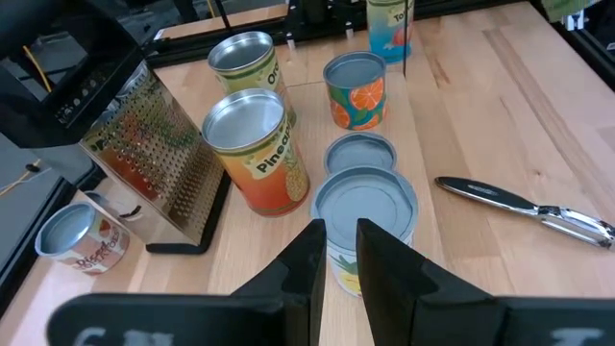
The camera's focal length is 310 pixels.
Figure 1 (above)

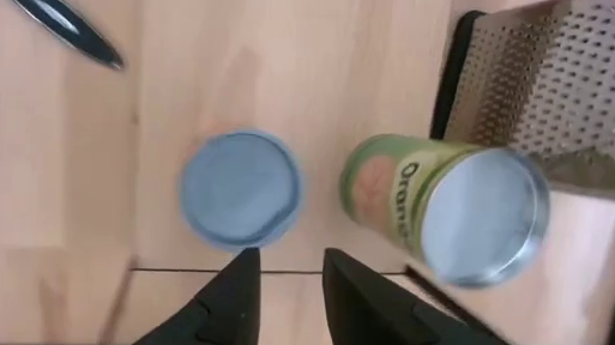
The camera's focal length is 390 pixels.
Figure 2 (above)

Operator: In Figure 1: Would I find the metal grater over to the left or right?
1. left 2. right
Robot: 1.
